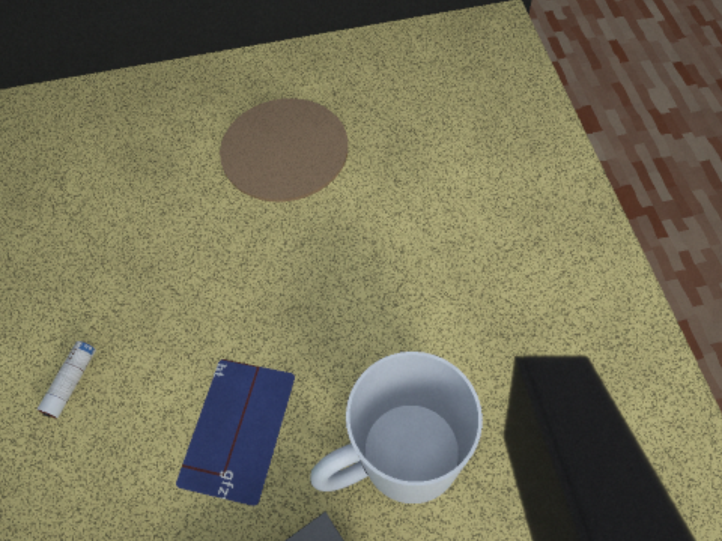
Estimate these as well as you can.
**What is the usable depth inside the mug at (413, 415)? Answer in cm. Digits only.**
7.3

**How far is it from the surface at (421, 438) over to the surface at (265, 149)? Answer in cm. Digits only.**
26.2

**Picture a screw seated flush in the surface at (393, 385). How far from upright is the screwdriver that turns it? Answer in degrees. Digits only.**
86

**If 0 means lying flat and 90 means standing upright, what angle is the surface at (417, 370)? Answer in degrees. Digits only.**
86

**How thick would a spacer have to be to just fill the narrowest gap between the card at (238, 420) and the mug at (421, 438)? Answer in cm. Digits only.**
4.6

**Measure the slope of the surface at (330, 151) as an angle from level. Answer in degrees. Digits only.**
0

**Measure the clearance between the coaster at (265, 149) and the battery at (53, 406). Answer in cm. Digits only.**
15.9

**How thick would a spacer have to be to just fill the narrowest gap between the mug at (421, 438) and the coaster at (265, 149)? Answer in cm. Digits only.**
17.9

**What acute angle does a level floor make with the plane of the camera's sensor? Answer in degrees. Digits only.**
29

